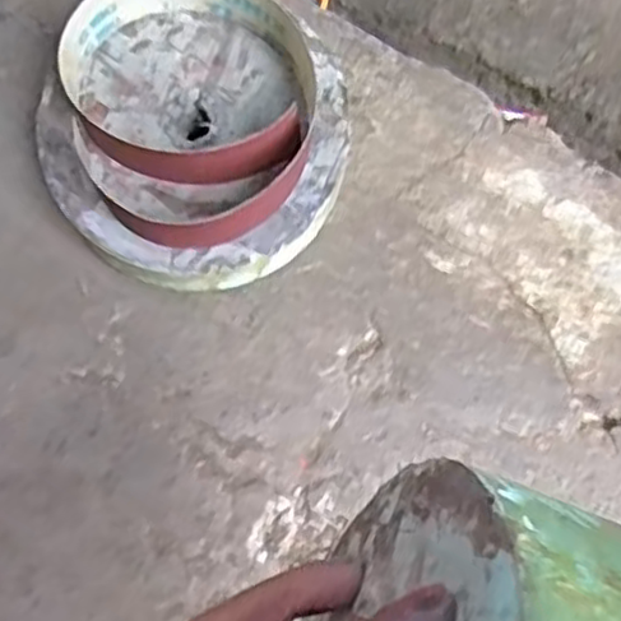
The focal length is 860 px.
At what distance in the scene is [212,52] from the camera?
0.44m

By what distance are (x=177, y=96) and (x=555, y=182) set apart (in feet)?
0.69

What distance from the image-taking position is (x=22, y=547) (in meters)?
0.42

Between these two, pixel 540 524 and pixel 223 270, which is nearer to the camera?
pixel 540 524

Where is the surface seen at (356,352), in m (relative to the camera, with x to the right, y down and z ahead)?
(0.024, 0.022, 0.448)

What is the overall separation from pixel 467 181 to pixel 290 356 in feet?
0.45

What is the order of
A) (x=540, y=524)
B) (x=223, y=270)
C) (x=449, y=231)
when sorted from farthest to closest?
(x=449, y=231)
(x=223, y=270)
(x=540, y=524)

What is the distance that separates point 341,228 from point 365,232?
1.3 centimetres

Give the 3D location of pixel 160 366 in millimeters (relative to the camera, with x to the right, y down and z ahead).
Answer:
(-78, 29, 441)

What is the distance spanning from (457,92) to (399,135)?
4.4 cm

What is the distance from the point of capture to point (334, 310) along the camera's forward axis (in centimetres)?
45.1

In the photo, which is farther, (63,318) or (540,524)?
(63,318)

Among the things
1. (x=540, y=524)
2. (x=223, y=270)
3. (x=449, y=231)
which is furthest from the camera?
(x=449, y=231)

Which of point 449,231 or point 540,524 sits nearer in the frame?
point 540,524

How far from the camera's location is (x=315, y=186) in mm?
426

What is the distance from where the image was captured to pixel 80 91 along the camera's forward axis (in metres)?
0.43

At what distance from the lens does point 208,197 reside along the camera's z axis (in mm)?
425

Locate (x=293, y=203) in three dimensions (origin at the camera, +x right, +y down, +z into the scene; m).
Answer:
(-0.008, -0.053, 0.423)

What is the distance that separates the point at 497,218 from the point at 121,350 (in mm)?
213

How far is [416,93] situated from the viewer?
0.49 meters

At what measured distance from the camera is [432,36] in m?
0.79

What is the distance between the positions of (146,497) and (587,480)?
222 mm

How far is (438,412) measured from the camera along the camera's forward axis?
1.454ft
